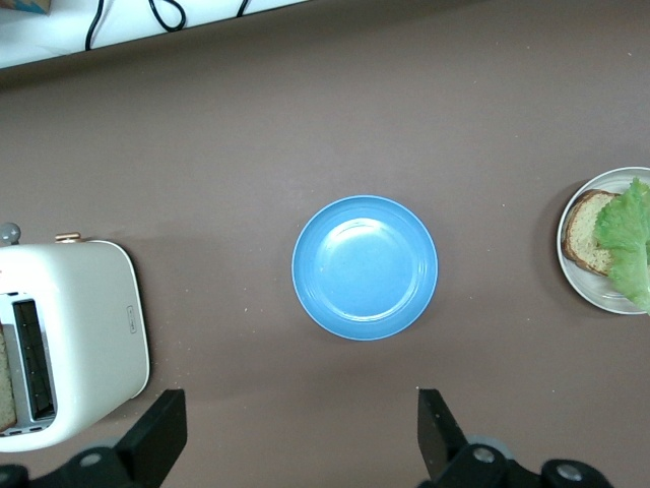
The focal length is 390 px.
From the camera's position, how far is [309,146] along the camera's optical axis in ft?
1.846

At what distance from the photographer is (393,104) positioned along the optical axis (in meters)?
0.557

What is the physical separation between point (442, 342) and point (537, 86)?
0.384m

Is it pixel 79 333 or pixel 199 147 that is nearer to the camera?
pixel 79 333

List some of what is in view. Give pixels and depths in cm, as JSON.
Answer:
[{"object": "beige plate", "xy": [595, 300], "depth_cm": 53.5}, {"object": "white toaster", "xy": [86, 336], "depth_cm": 43.8}, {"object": "bread slice", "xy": [582, 232], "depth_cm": 52.7}, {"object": "green lettuce leaf", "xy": [630, 236], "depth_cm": 50.0}, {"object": "blue plate", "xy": [365, 266], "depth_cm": 55.4}]

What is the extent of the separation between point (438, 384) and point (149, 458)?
507 mm

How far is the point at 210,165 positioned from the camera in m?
0.568

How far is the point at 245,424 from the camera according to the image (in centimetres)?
57.2

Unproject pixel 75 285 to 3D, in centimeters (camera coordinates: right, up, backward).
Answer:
(-28.4, -4.1, -43.8)

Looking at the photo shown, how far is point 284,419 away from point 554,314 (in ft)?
1.356

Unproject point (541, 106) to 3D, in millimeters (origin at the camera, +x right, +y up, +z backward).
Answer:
(300, 200, -549)

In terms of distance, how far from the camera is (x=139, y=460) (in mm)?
114

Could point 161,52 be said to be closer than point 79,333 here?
No

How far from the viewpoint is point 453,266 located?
55.7 cm

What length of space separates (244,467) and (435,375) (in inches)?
12.18

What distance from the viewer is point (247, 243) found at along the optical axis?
56.8 cm

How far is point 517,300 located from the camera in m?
0.555
